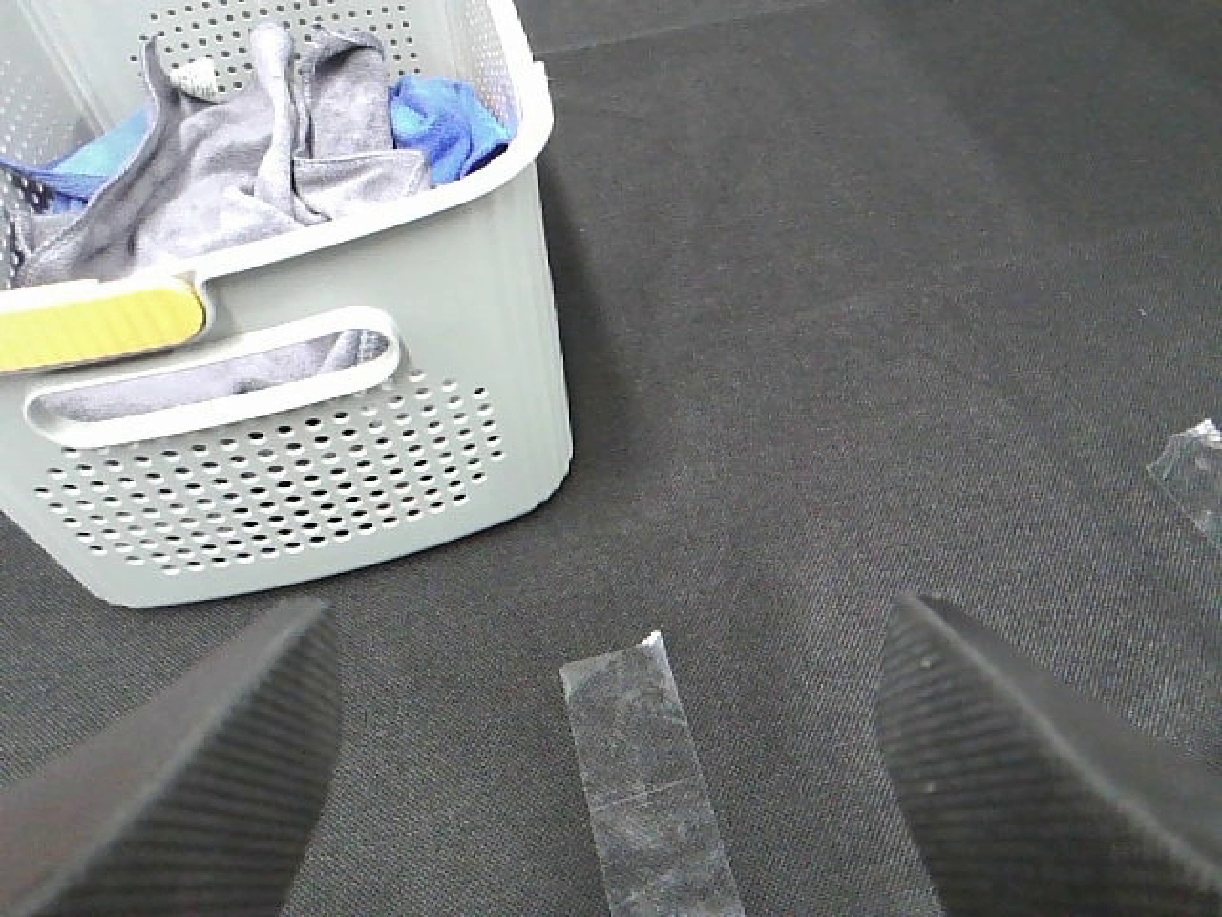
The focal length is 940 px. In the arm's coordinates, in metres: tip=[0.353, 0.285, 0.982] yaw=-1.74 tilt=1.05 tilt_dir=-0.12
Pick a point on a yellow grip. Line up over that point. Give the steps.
Yellow grip: at (96, 329)
Where the gripper would land: below the picture
Error right in the picture ~ -0.153 m
Error up in the picture ~ 0.144 m
Picture right, in the arm's axes = (cos(yaw), sin(yaw)) = (cos(-1.74), sin(-1.74)) = (-0.168, -0.986)
Picture up, in the arm's axes = (-sin(yaw), cos(yaw)) = (0.986, -0.168)
Move = error right * picture right + error up * picture up = -0.153 * (-0.168, -0.986) + 0.144 * (0.986, -0.168) = (0.168, 0.127) m
New position = tip + move = (0.353, 0.285) + (0.168, 0.127) = (0.521, 0.412) m
Distance to move = sqrt(0.168**2 + 0.127**2) = 0.211 m
Lined up before moving (within 0.02 m)? 0.211 >= 0.02, so no
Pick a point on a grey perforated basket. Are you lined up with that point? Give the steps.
Grey perforated basket: at (323, 478)
Where the gripper would land: below the picture
Error right in the picture ~ -0.120 m
Error up in the picture ~ 0.161 m
Picture right, in the arm's axes = (cos(yaw), sin(yaw)) = (cos(-1.74), sin(-1.74)) = (-0.168, -0.986)
Picture up, in the arm's axes = (-sin(yaw), cos(yaw)) = (0.986, -0.168)
Move = error right * picture right + error up * picture up = -0.120 * (-0.168, -0.986) + 0.161 * (0.986, -0.168) = (0.179, 0.091) m
New position = tip + move = (0.353, 0.285) + (0.179, 0.091) = (0.532, 0.376) m
Distance to move = sqrt(0.179**2 + 0.091**2) = 0.201 m
Lined up (within 0.02 m)? 0.201 >= 0.02, so no
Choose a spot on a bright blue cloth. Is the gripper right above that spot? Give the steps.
Bright blue cloth: at (438, 119)
Where the gripper would land: below the picture
Error right in the picture ~ -0.098 m
Error up in the picture ~ 0.385 m
Picture right, in the arm's axes = (cos(yaw), sin(yaw)) = (cos(-1.74), sin(-1.74)) = (-0.168, -0.986)
Picture up, in the arm's axes = (-sin(yaw), cos(yaw)) = (0.986, -0.168)
Move = error right * picture right + error up * picture up = -0.098 * (-0.168, -0.986) + 0.385 * (0.986, -0.168) = (0.396, 0.032) m
New position = tip + move = (0.353, 0.285) + (0.396, 0.032) = (0.749, 0.317) m
Distance to move = sqrt(0.396**2 + 0.032**2) = 0.397 m
Lined up (within 0.02 m)? 0.397 >= 0.02, so no
